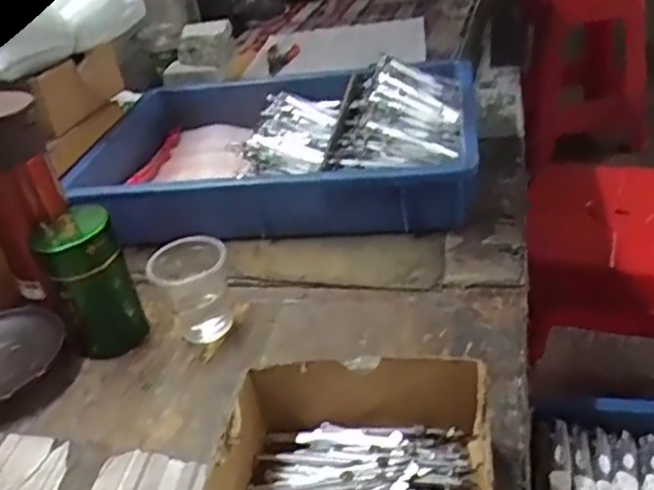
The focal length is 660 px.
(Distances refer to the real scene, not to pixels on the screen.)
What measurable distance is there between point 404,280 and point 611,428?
0.215 meters

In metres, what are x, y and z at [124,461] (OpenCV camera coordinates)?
(-0.147, 0.158, 0.482)

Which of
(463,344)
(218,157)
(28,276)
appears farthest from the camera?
(218,157)

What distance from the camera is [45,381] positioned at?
56.2cm

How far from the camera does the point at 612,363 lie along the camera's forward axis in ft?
4.285

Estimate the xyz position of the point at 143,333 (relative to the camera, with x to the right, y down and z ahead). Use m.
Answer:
(-0.165, 0.080, 0.595)

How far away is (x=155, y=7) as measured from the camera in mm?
1181

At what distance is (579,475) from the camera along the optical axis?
19.34 inches

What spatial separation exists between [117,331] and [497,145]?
44.4 centimetres

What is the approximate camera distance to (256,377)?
451 millimetres

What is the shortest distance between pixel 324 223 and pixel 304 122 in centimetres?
19.4

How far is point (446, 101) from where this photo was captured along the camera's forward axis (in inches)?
29.14

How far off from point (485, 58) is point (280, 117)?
1.262 feet

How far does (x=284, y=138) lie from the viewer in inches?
29.17

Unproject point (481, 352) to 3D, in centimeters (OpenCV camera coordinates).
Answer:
(12.2, 8.5, 52.2)

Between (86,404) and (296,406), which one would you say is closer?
(296,406)

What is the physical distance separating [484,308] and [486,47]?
0.622m

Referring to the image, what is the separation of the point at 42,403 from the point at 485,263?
0.405 meters

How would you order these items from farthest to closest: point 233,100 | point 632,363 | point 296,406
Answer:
point 632,363 > point 233,100 > point 296,406

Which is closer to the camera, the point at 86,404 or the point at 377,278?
the point at 86,404

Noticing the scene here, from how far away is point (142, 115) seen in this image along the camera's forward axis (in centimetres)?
85.2

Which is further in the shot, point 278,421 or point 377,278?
point 377,278

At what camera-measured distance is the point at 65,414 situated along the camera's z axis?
530 millimetres
